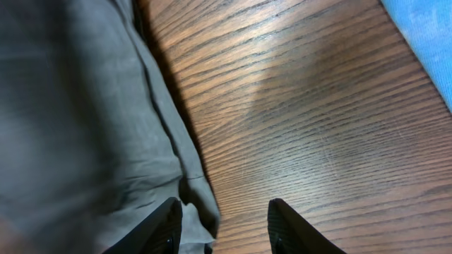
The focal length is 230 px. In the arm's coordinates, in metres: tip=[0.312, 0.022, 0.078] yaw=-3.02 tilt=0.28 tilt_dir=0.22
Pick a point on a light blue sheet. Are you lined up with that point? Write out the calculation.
Light blue sheet: pixel (421, 17)
Spot straight below the gripper: (256, 123)
Offset right in the picture ≈ 0.079 m
Offset up in the picture ≈ 0.072 m
Picture right, in the arm's axes = (cos(yaw), sin(yaw)) = (cos(-3.02), sin(-3.02)) = (-0.993, -0.121)
Picture up, in the arm's axes = (-sin(yaw), cos(yaw)) = (0.121, -0.993)
Move = offset right × picture right + offset up × picture up = 0.079 × (-0.993, -0.121) + 0.072 × (0.121, -0.993) = (-0.070, -0.081) m
Goal = tip + move = (0.312, 0.022) + (-0.070, -0.081) = (0.242, -0.059) m
Length of the move = √((-0.070)² + (-0.081)²) = 0.107 m
Lined up (within 0.02 m)? 0.107 ≥ 0.02, so no
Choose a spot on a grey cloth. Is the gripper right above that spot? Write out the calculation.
Grey cloth: pixel (99, 157)
Spot straight below the gripper: (256, 123)
Offset right in the picture ≈ -0.148 m
Offset up in the picture ≈ -0.052 m
Picture right, in the arm's axes = (cos(yaw), sin(yaw)) = (cos(-3.02), sin(-3.02)) = (-0.993, -0.121)
Picture up, in the arm's axes = (-sin(yaw), cos(yaw)) = (0.121, -0.993)
Move = offset right × picture right + offset up × picture up = -0.148 × (-0.993, -0.121) + (-0.052) × (0.121, -0.993) = (0.141, 0.070) m
Goal = tip + move = (0.312, 0.022) + (0.141, 0.070) = (0.453, 0.092) m
Length of the move = √(0.141² + 0.070²) = 0.157 m
Lined up (within 0.02 m)? 0.157 ≥ 0.02, so no
